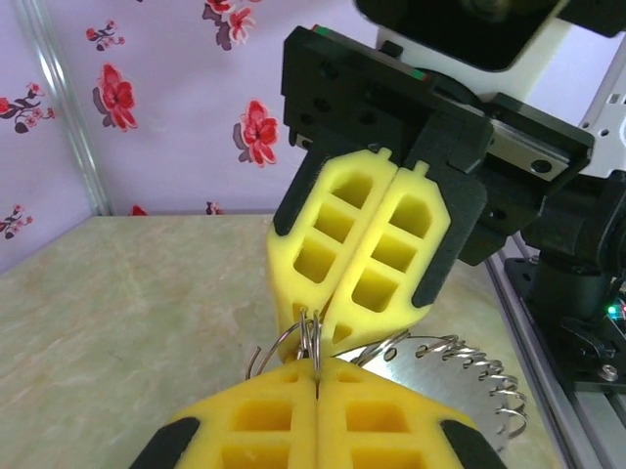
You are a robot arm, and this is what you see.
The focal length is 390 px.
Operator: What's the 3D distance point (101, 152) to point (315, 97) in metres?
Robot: Around 0.773 m.
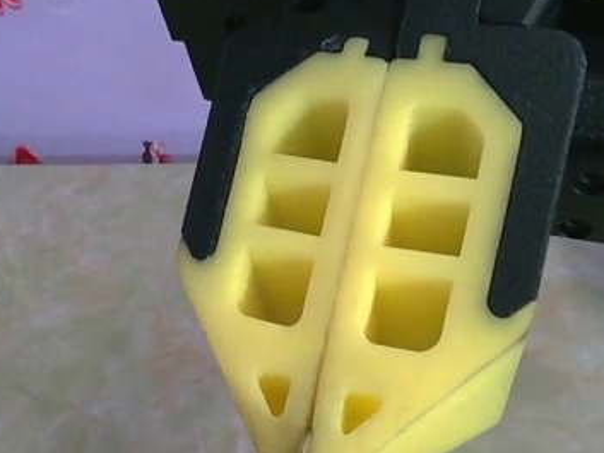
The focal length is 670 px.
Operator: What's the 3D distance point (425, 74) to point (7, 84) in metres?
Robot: Around 0.794 m.
